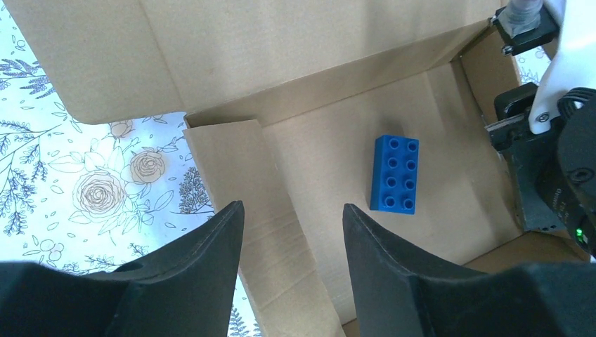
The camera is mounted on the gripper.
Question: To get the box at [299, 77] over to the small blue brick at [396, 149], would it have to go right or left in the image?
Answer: Right.

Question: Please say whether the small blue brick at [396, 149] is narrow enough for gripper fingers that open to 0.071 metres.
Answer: Yes.

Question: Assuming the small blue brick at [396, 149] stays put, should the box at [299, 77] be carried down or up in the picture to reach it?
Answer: Down.

